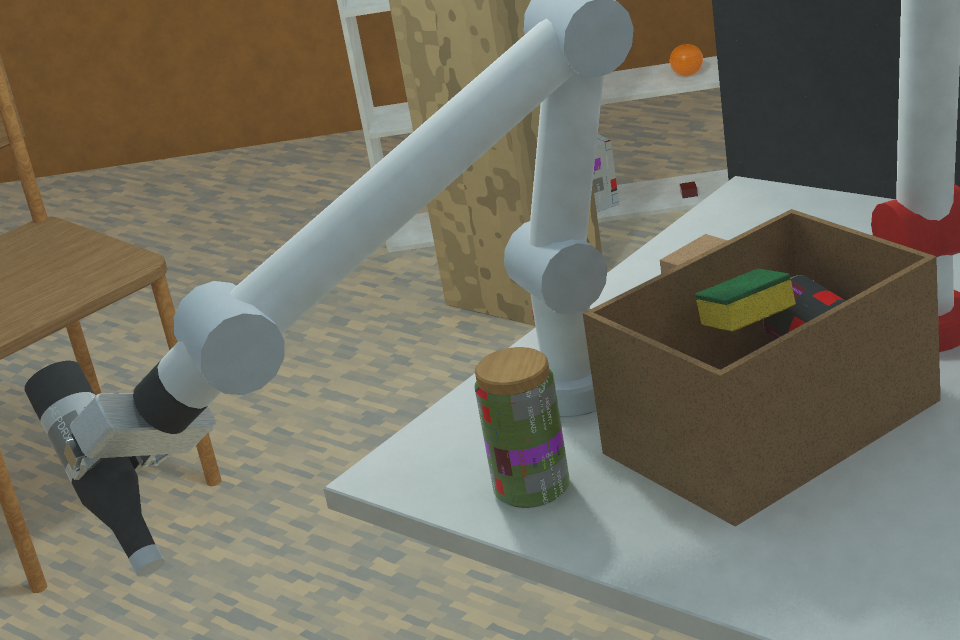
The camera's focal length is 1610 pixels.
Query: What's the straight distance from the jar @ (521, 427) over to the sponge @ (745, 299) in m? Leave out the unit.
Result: 0.27
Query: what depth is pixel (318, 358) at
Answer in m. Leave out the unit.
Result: 3.37
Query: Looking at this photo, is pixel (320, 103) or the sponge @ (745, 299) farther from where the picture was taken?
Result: pixel (320, 103)
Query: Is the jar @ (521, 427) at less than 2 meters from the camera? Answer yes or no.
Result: yes
